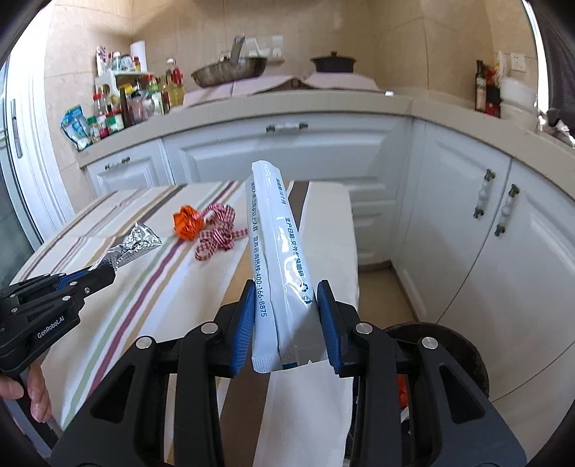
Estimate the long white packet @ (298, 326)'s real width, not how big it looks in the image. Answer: Something like 2.2 cm.
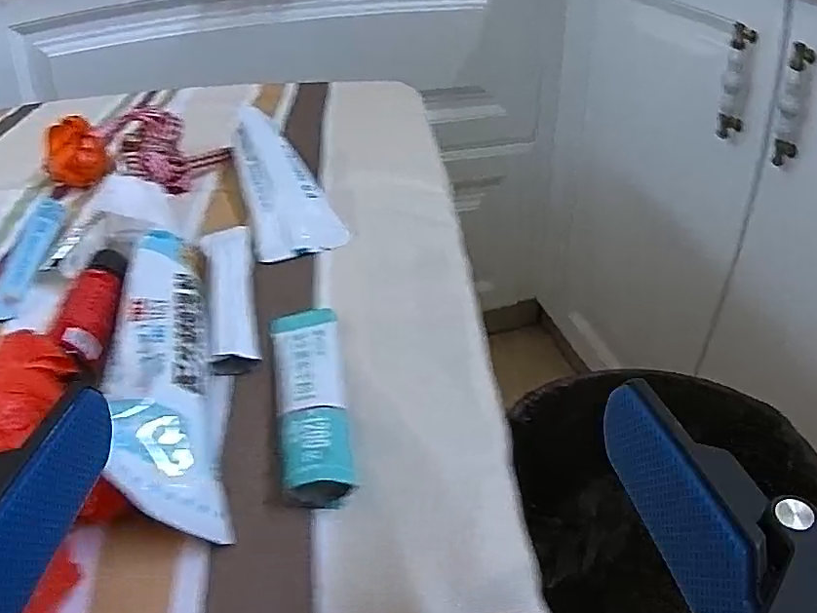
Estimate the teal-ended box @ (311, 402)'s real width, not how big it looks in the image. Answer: Something like 2.0 cm.
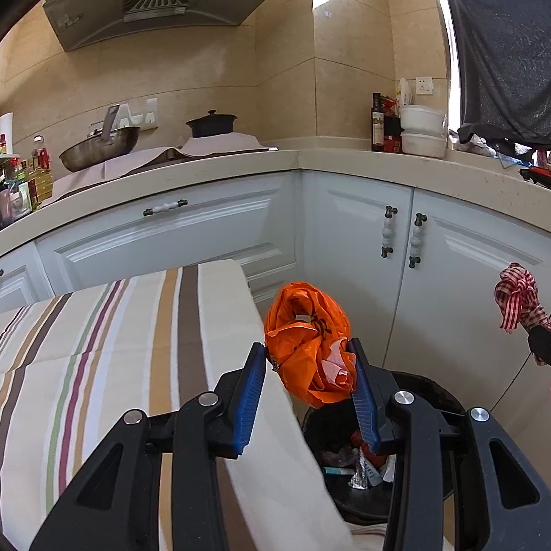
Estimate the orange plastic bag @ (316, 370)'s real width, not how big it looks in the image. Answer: Something like 3.7 cm.
